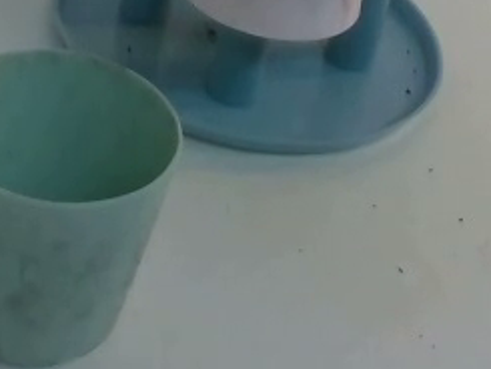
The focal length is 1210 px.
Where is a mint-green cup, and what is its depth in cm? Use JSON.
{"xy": [53, 207], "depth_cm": 33.2}
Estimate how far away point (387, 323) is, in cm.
43.4
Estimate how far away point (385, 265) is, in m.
0.457
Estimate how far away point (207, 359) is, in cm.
41.1
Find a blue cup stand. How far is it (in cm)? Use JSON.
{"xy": [413, 75], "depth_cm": 55.2}
